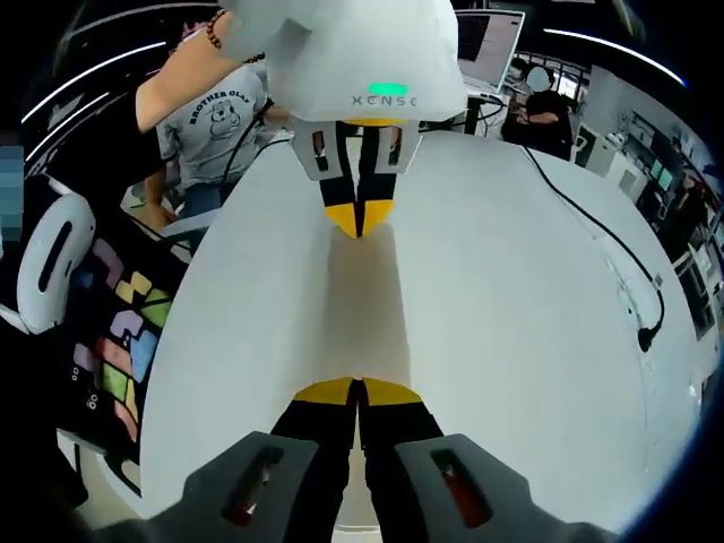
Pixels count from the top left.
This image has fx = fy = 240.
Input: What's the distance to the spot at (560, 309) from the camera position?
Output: About 18.0 centimetres from the camera.
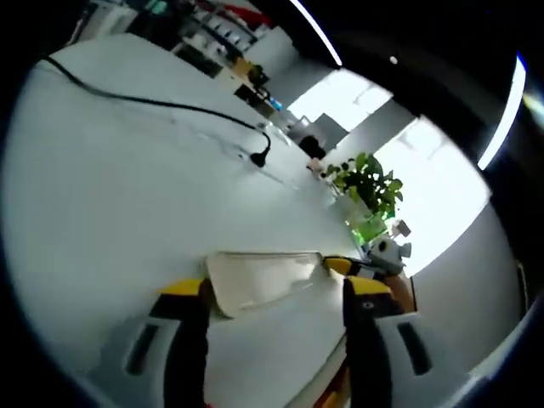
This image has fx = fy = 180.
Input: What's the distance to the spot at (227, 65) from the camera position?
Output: About 195.1 centimetres from the camera.
